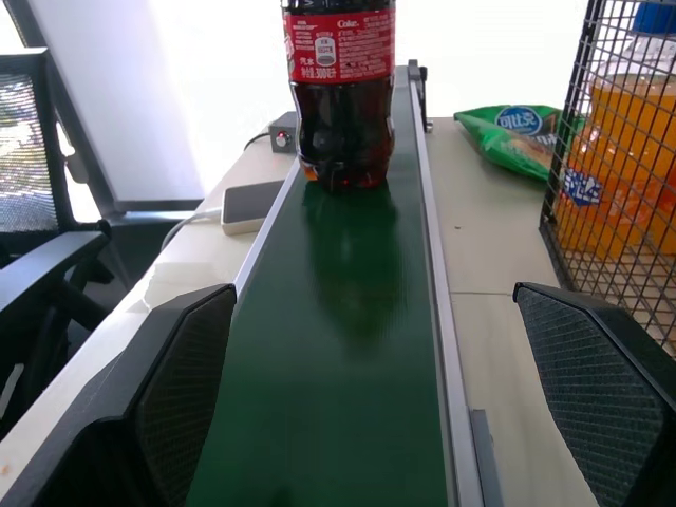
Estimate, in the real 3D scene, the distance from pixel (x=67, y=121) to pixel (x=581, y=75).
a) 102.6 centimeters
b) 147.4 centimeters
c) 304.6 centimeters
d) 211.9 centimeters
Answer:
a
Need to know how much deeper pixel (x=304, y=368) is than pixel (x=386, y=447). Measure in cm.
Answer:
2.5 centimeters
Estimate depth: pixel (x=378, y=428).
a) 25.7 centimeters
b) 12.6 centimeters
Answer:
b
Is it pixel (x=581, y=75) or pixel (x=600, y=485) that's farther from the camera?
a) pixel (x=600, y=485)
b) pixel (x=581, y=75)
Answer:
b
